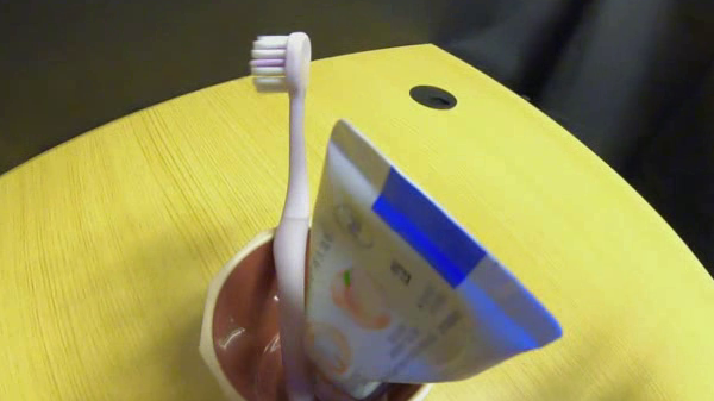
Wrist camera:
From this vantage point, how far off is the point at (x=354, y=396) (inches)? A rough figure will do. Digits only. 4
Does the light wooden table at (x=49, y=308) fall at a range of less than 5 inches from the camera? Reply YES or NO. NO
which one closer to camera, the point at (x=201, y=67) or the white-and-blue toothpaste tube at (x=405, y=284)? white-and-blue toothpaste tube at (x=405, y=284)
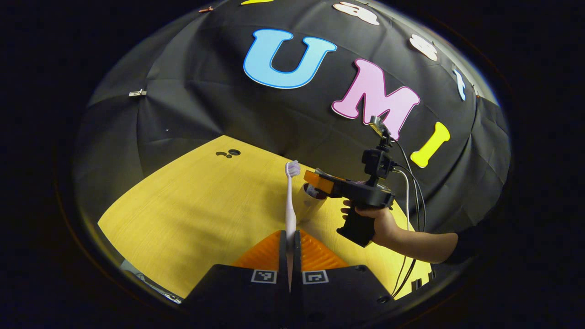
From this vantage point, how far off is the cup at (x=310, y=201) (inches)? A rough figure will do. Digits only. 13
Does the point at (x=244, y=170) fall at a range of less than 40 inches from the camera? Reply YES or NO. YES
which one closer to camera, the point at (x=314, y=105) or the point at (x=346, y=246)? point at (x=346, y=246)
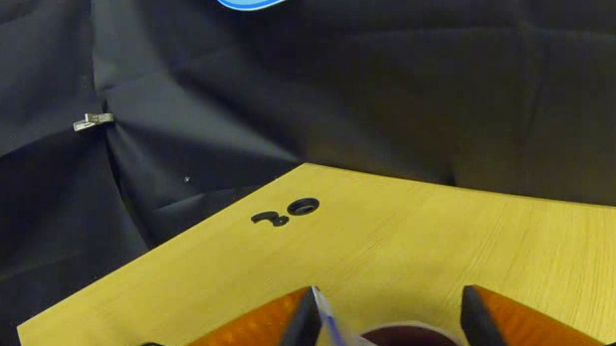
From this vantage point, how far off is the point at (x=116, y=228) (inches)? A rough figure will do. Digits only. 31
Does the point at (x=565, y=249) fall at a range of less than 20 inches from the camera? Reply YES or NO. YES
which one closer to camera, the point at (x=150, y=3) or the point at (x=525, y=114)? point at (x=525, y=114)
